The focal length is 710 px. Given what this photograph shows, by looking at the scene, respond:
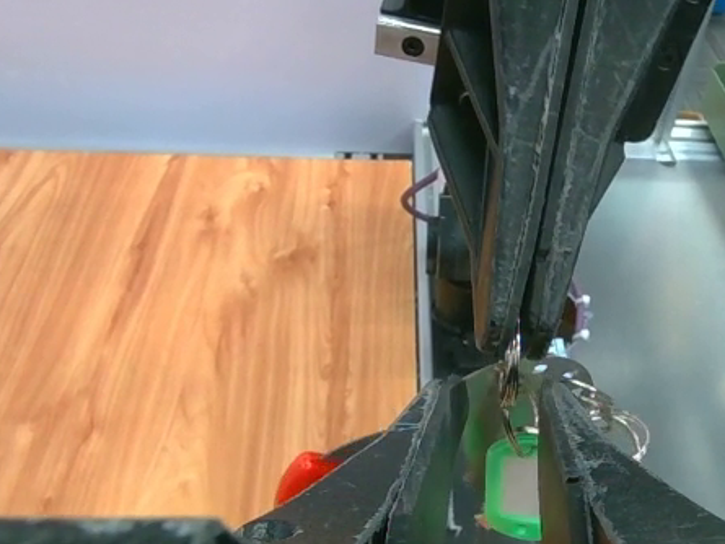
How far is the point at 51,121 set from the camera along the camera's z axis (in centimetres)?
88.4

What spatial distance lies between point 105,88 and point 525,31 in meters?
0.799

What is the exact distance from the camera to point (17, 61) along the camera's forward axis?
0.834 metres

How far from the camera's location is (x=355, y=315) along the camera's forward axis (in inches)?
25.47

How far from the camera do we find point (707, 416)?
1.791 ft

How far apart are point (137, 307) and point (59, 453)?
0.147 m

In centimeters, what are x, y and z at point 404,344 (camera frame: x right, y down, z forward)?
(3.8, 6.4, 62.0)

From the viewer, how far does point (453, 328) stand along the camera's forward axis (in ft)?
1.994

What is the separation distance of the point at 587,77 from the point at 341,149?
0.774 metres

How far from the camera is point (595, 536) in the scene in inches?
2.94

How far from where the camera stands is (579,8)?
129mm

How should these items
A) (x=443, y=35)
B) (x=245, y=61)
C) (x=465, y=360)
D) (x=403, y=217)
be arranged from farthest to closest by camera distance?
(x=245, y=61)
(x=403, y=217)
(x=465, y=360)
(x=443, y=35)

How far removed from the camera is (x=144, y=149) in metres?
0.906

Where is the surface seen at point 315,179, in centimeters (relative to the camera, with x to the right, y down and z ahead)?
(-4.7, -9.8, 78.6)

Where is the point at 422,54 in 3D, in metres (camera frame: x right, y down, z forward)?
(0.017, -0.058, 0.191)

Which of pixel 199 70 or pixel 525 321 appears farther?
pixel 199 70

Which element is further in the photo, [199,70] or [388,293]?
[199,70]

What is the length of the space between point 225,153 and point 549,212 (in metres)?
0.810

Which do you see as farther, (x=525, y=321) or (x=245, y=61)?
(x=245, y=61)

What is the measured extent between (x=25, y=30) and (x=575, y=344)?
64.4 centimetres

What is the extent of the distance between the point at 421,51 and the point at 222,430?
1.421 ft

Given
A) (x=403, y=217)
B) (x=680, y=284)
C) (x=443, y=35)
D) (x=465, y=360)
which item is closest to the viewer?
(x=443, y=35)

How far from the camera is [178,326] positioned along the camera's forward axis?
643mm
